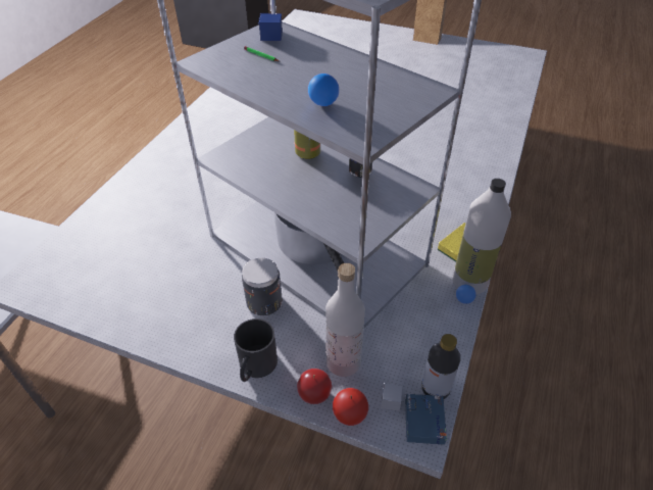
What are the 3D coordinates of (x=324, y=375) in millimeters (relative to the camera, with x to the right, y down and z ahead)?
(-3, 262, 1075)

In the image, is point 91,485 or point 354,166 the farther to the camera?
point 91,485

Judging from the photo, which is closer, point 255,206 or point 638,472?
point 255,206

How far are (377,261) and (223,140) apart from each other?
72.4 cm

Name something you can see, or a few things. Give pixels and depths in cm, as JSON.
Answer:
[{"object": "bottle", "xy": [345, 326], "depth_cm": 100.7}, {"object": "ball", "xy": [323, 89], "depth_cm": 92.5}, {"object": "mug", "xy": [255, 340], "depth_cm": 117.6}]

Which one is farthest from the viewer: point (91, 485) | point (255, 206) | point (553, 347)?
point (553, 347)

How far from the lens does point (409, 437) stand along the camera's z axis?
1.020m

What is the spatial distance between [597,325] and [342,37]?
154.5 centimetres

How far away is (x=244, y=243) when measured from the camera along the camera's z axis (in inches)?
55.00

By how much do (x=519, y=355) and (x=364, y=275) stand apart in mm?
895

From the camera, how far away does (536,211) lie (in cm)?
243.7

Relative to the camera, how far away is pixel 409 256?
1362 millimetres

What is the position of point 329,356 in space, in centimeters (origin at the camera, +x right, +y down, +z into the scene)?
(0.5, 23.3, 111.4)

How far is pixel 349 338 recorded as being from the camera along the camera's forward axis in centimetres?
103.7

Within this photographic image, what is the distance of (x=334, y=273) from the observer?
1324mm

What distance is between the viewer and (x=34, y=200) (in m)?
2.506

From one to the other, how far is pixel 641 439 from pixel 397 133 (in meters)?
1.424

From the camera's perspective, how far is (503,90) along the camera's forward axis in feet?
6.449
